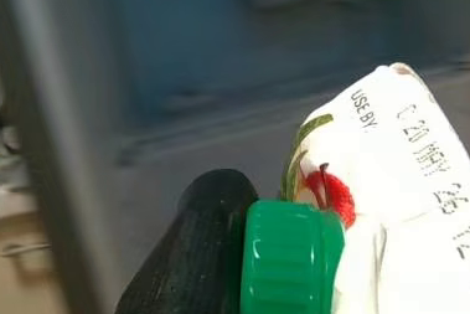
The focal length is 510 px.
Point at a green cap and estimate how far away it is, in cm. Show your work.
Pixel: (294, 241)
Edge pixels: (241, 301), (330, 310)
Apparent size = √((330 − 241)² + (310 − 301)²) = 89 px
Actual size ≈ 1.1 cm
Distance = focal length × actual size / apparent size = 510 × 1.1 / 89 = 6.3 cm
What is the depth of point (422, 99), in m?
0.09
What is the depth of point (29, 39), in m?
0.23
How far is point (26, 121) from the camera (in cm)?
23.8
